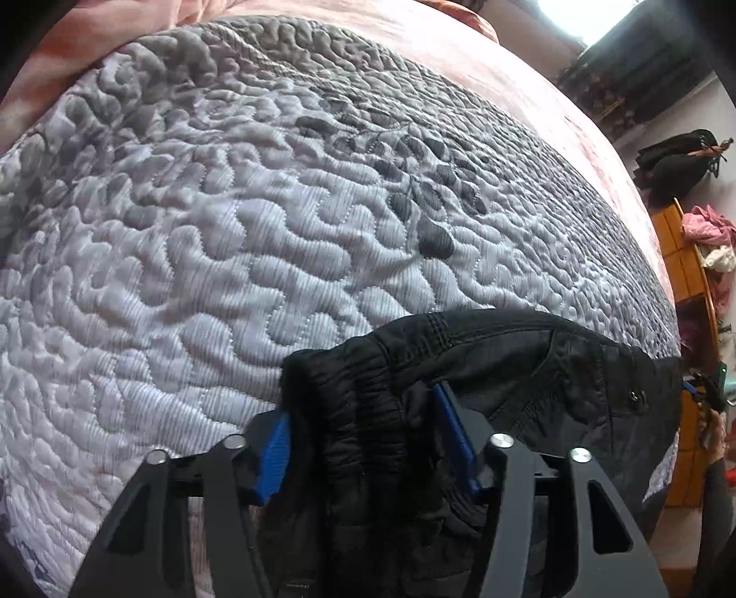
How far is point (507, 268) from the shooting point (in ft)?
0.539

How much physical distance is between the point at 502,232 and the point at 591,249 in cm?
17.1

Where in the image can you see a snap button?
[635,397]

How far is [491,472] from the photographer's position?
0.065m

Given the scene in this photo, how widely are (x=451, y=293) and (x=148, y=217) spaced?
15.8 centimetres

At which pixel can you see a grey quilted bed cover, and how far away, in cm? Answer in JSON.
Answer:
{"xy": [207, 229], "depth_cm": 10.7}

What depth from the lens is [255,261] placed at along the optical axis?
112 millimetres

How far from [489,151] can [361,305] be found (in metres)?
0.194

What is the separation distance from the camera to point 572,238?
21.9 centimetres

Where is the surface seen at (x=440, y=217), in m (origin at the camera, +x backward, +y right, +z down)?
(-0.154, 0.044, -0.056)

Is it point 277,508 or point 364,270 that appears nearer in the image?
point 277,508

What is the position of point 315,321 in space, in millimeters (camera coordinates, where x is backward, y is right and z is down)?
(-115, -21, 3)

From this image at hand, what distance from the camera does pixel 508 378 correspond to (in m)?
0.143

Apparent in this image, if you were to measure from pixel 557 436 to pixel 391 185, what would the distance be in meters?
0.194

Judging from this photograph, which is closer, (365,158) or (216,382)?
(216,382)

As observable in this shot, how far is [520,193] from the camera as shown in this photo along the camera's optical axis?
199 millimetres

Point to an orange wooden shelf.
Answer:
(685, 275)

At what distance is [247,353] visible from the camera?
10.2 centimetres

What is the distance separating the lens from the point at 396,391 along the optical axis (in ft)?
0.378

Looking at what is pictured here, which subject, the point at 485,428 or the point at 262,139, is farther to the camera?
the point at 262,139
